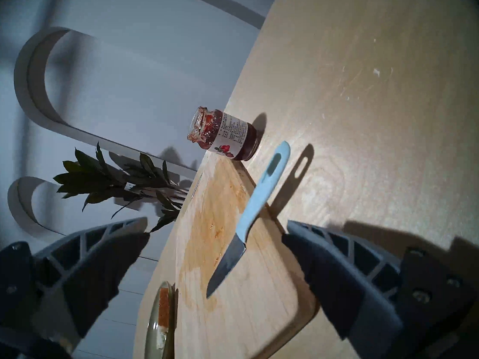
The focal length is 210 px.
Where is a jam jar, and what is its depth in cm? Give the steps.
Pixel: (219, 133)
Edges: (217, 153), (231, 116)
Apparent size = sqrt((231 - 217)**2 + (153 - 116)**2) = 40 px
True size ~ 5.3 cm
Depth = focal length * true size / apparent size = 210 * 5.3 / 40 = 27.8 cm
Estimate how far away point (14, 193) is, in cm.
181.9
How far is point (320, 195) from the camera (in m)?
0.155
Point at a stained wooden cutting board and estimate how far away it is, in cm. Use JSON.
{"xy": [227, 331], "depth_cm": 17.1}
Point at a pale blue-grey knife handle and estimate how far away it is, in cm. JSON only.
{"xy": [267, 183], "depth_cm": 18.1}
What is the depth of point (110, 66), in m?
1.587
